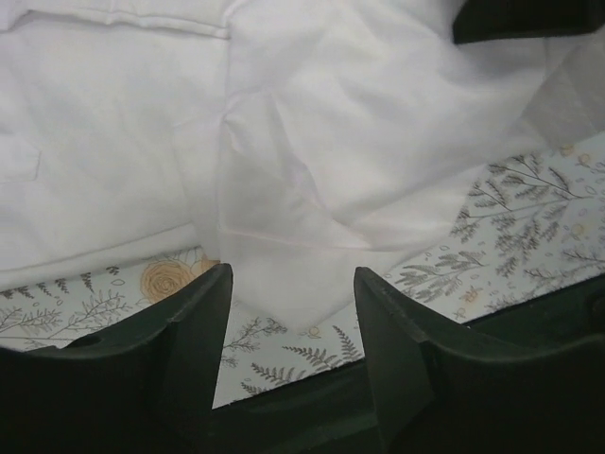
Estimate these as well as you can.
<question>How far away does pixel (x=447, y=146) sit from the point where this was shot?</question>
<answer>~244 mm</answer>
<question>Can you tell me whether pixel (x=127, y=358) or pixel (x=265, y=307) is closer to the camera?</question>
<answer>pixel (x=127, y=358)</answer>
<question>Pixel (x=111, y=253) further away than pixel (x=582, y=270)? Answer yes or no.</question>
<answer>no</answer>
